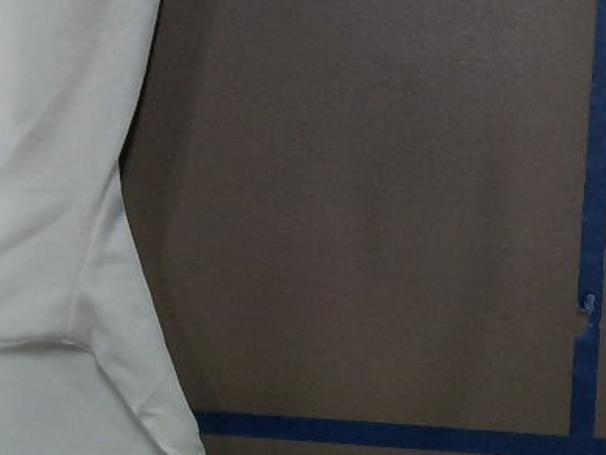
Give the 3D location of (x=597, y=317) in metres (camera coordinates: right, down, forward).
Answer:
(0.121, 0.037, 0.295)

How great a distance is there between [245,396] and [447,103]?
14.9 cm

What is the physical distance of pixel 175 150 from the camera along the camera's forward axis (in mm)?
308

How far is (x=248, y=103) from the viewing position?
1.009ft

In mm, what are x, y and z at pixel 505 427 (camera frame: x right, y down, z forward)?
(83, 83, 294)

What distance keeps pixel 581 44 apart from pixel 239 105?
0.14 metres

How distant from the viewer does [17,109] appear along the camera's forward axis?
311 mm

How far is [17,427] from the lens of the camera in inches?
11.77

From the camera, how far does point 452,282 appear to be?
0.30 metres

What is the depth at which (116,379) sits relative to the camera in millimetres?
294

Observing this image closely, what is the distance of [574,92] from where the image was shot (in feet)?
0.99

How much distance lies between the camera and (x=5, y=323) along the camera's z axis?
0.30 m

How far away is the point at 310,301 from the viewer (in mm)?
301

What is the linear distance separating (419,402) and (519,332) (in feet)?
0.17

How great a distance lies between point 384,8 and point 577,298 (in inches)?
5.69

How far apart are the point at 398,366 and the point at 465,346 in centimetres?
2.9

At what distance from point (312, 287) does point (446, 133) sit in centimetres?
8.5

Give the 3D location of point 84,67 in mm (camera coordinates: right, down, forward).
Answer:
(-93, -68, 311)
